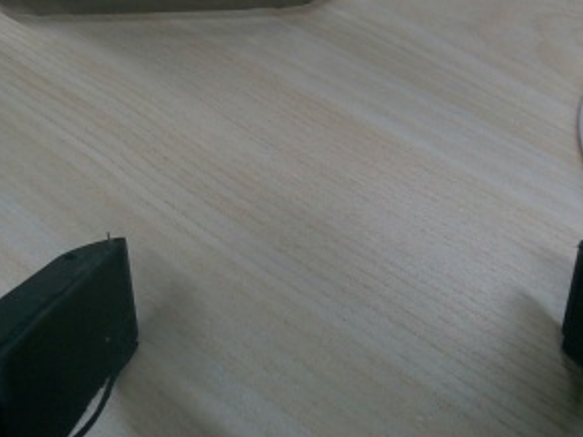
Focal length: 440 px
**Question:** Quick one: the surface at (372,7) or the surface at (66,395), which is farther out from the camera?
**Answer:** surface at (372,7)

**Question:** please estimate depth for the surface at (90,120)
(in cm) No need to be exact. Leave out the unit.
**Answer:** 13

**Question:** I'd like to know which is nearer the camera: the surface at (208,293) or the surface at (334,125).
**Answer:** surface at (208,293)

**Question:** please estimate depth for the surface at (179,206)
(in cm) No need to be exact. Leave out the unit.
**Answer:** 11

